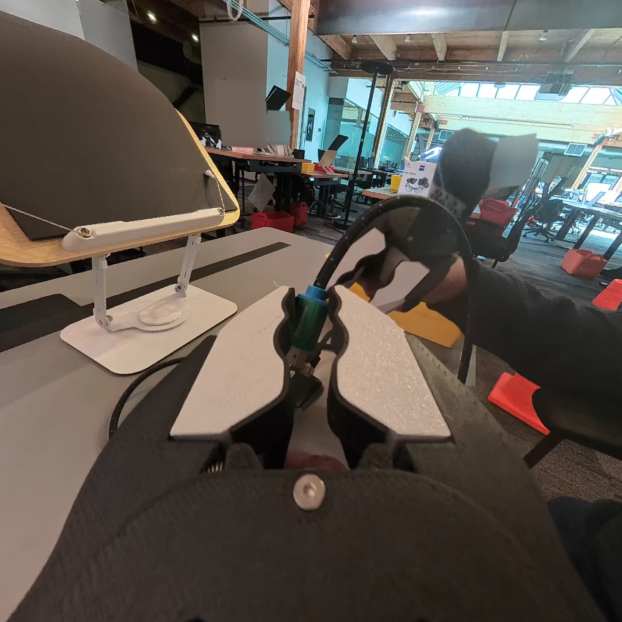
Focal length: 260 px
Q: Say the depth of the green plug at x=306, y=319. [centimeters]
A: 13.2 centimeters.
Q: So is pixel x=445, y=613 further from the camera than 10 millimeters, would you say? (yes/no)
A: Yes.
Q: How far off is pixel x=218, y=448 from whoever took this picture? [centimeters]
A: 6.1 centimeters.
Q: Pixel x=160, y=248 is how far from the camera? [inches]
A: 97.5 inches.
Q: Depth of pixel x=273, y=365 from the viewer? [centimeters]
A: 8.1 centimeters.
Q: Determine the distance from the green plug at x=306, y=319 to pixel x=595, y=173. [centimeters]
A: 752.1 centimeters.
